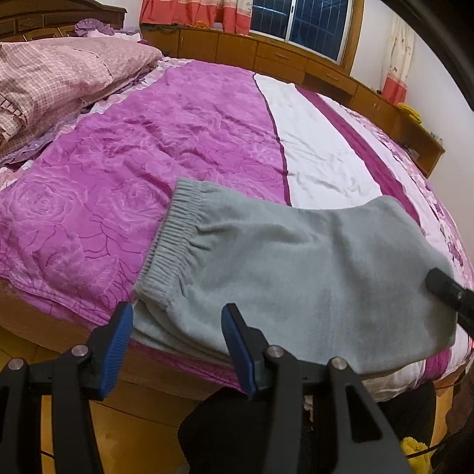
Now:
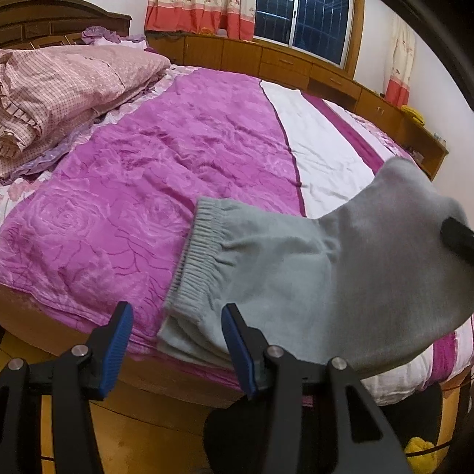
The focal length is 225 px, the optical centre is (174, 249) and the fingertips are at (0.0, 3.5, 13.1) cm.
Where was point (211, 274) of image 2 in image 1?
[184, 258]
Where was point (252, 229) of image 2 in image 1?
[231, 214]
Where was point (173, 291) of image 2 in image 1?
[143, 274]
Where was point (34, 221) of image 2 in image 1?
[13, 207]
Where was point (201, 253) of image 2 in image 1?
[175, 236]
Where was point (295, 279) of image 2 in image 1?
[274, 268]
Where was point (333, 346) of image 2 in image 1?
[315, 340]
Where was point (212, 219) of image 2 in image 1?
[190, 200]
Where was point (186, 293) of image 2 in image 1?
[156, 276]
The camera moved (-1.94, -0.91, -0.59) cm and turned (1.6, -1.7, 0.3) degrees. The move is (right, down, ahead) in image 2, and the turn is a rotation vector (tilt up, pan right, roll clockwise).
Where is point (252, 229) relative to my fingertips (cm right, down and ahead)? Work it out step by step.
In image 1: (231, 214)
Lens distortion: too large to triangulate
Depth by eye ~ 19.7 cm
Right of the camera ~ 7.1 cm
Down from the camera ~ -1.8 cm
Offset = (right, down, depth) - fingertips = (7.1, -1.8, 19.7) - (0.0, 3.5, 13.1) = (7.1, -5.3, 6.6) cm
If I closed now, would that point be between the fingertips? no
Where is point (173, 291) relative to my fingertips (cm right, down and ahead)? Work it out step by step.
In image 1: (143, 274)
Lens distortion: small
Without the rotation = (143, 274) rotated by (-1.6, 1.7, -0.3) degrees = (150, 280)
Shift in x = 150 - 173 = -23 px
Pixels from centre = 150 - 174 = -24 px
Depth = (focal length * move right - pixels from centre * move ahead) / shift = (225 * (-1.94) - (-24) * (-0.59)) / (-23) = (-436.5 - 14.16) / (-23) = -450.66 / (-23) = 19.6 cm
Right of the camera = (x - centre x) * depth / focal length = (173 - 174) * 19.6 / 225 = -0.1 cm
Down from the camera = (y - centre y) * depth / focal length = (291 - 249) * 19.6 / 225 = 3.7 cm
Offset = (right, down, depth) - fingertips = (-0.1, 3.7, 19.6) - (0.0, 3.5, 13.1) = (-0.1, 0.2, 6.5) cm
If I closed now, would that point be between the fingertips? no
